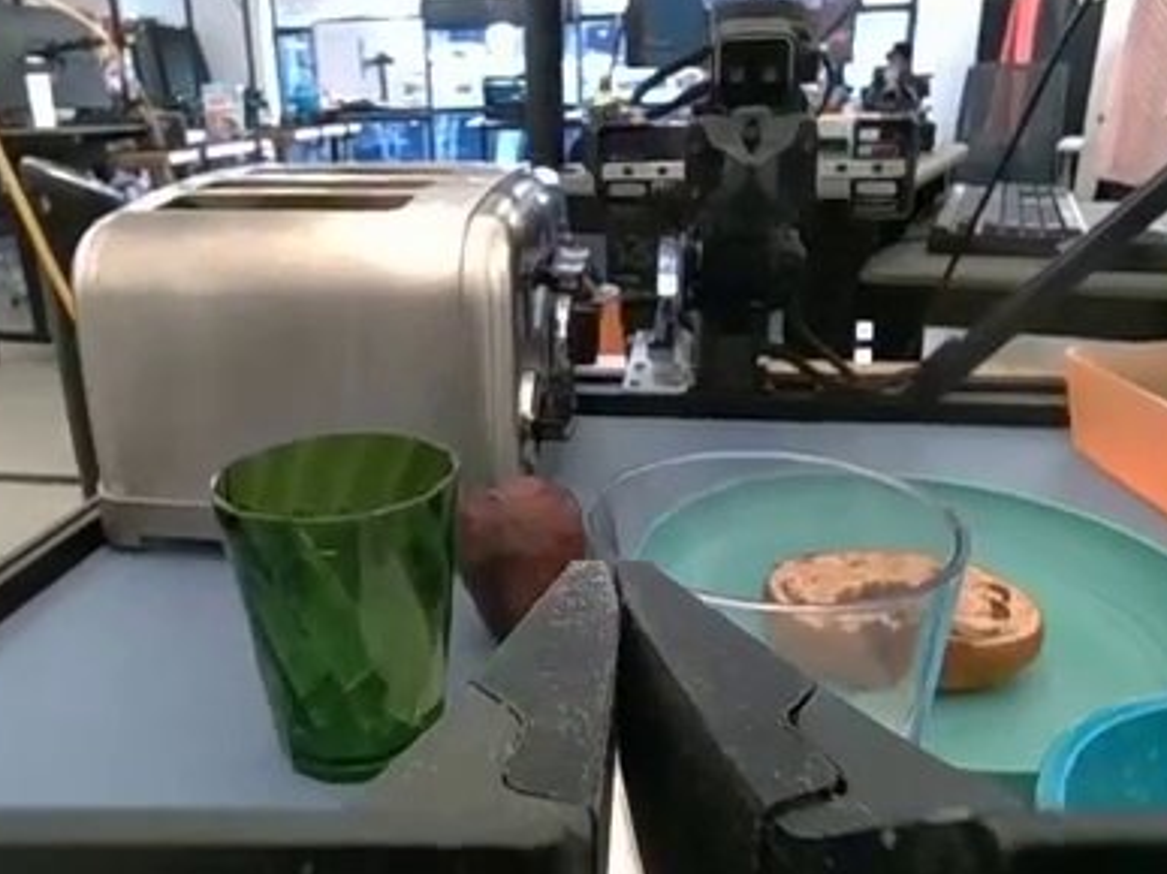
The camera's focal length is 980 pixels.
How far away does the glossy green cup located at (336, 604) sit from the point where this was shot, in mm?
Looks like 346 millimetres.
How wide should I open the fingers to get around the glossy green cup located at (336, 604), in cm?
That'd be about 7.5 centimetres.
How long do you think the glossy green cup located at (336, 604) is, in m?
I'd put the glossy green cup located at (336, 604) at 0.134 metres.
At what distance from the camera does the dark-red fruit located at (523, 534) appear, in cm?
The dark-red fruit located at (523, 534) sits about 43.7 centimetres away.
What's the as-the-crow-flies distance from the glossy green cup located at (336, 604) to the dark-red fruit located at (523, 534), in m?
About 0.113 metres.
